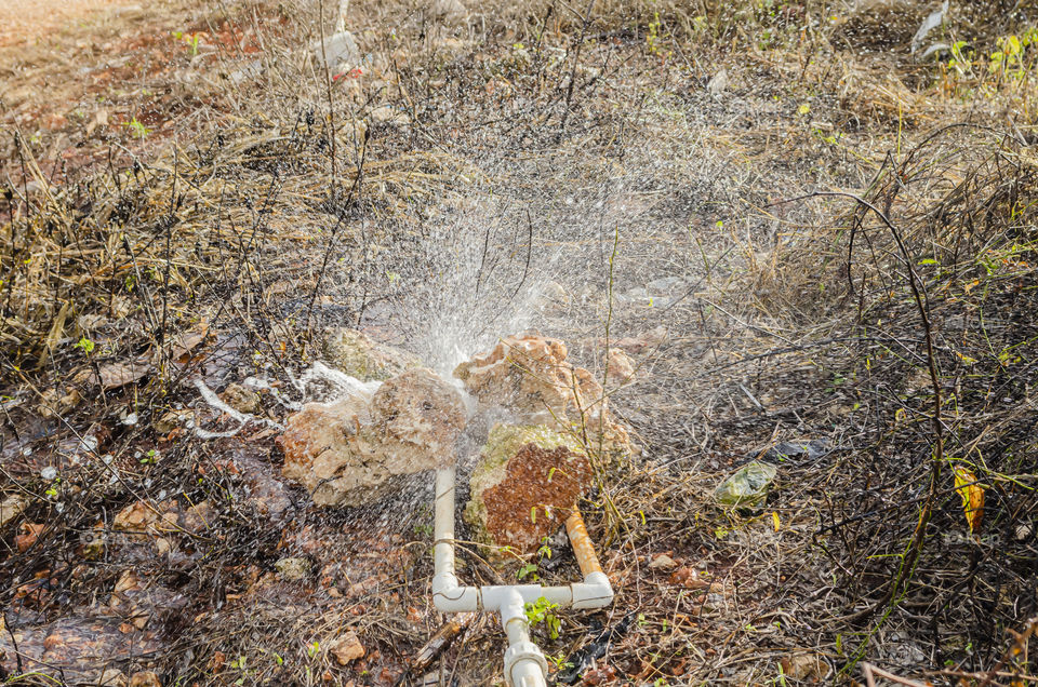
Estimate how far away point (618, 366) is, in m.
2.516
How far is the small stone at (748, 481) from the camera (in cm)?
213.1
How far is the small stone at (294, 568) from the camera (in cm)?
208.4
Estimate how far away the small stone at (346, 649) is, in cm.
185.0
